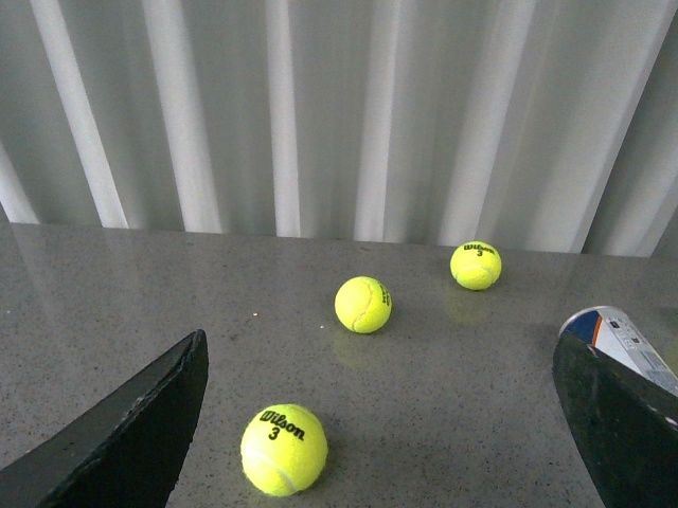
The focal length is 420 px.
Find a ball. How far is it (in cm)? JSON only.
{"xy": [283, 447], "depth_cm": 30.8}
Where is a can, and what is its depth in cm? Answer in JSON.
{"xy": [604, 327], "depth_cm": 41.1}
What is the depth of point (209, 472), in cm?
34.8
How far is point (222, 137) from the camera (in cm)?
63.4
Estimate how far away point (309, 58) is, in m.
0.56
